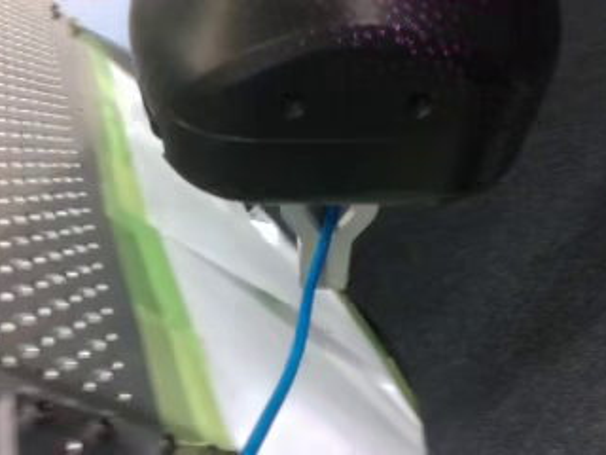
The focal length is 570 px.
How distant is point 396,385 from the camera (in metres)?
0.697

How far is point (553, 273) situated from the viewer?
0.636 metres

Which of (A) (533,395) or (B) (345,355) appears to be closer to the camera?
(A) (533,395)

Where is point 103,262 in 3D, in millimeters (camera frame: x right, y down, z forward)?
(-126, 22, 357)

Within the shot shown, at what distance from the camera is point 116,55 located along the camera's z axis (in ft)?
2.668

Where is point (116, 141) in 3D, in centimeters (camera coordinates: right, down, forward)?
(-17.8, -8.2, 54.7)

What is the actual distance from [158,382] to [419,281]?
0.537 meters

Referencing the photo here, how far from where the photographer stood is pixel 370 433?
0.511 m

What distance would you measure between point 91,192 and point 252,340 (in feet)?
0.545

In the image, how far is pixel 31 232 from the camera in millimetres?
321

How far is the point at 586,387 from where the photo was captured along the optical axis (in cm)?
51.5

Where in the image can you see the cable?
(298, 349)

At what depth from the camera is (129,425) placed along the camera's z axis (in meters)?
0.265

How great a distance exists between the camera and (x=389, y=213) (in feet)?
2.707

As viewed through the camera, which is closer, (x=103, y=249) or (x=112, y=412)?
(x=112, y=412)

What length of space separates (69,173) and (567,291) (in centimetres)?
49.4

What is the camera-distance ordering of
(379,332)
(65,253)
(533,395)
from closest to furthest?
(65,253) < (533,395) < (379,332)

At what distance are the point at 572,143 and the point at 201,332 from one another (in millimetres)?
507
